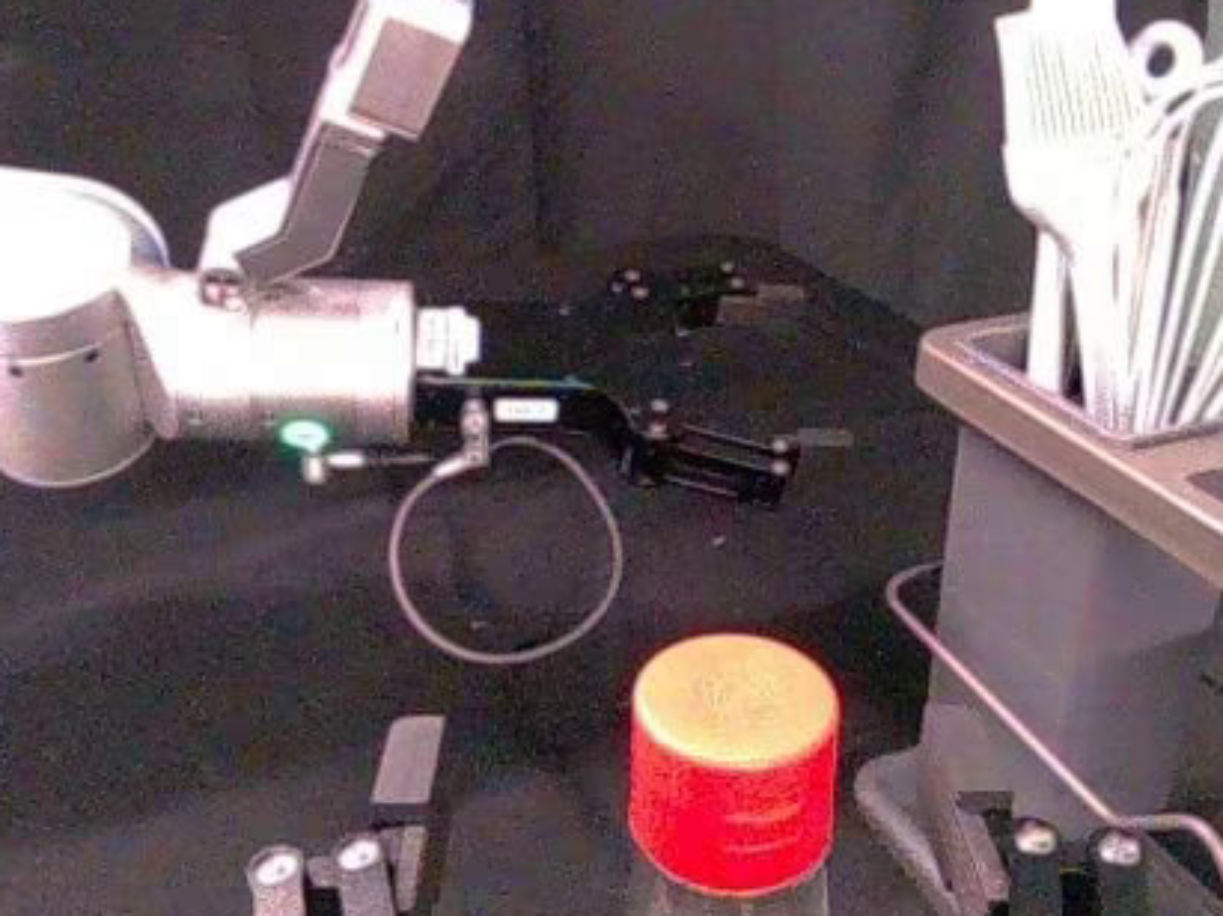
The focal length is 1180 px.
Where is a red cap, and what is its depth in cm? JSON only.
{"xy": [736, 715], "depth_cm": 15.2}
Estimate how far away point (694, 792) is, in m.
0.15
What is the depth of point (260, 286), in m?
0.38
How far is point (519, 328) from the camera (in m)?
0.41
